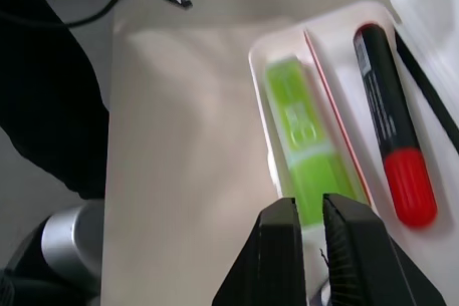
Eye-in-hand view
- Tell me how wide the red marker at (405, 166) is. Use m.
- roughly 0.016 m
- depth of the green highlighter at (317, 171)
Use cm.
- 16.9 cm from the camera.
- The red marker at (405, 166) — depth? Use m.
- Somewhere near 0.160 m.
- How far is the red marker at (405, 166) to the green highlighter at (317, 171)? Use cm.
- The distance is about 3.6 cm.
